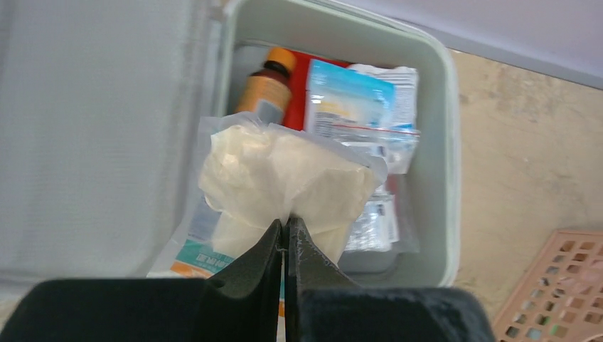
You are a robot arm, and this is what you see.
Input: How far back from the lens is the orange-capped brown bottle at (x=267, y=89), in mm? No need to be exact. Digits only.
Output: 272
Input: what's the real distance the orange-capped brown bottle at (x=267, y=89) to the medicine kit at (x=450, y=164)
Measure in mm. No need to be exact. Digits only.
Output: 185
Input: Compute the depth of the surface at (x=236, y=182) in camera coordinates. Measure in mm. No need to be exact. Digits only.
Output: 150
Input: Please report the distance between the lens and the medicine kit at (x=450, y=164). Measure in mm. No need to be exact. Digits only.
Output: 290
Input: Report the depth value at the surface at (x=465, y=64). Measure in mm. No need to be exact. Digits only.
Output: 427
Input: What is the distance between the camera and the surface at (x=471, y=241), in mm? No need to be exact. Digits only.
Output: 388
